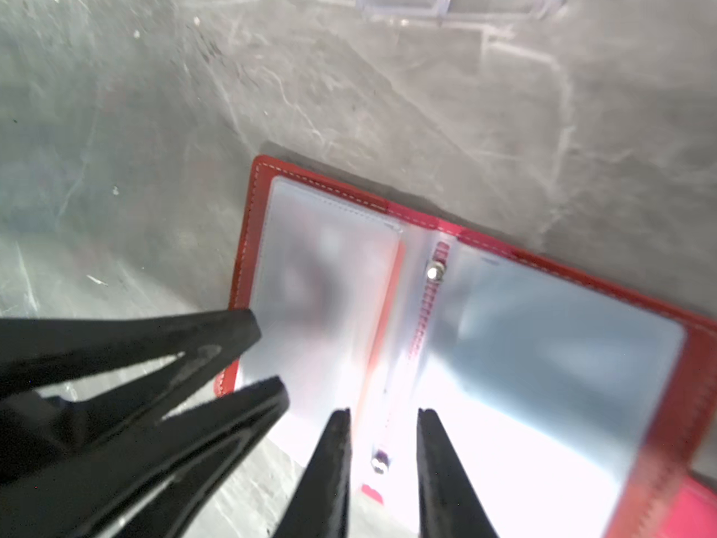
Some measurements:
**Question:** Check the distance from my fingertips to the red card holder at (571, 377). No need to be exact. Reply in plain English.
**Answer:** Distance from the fingertips to the red card holder at (571, 377): 6 centimetres.

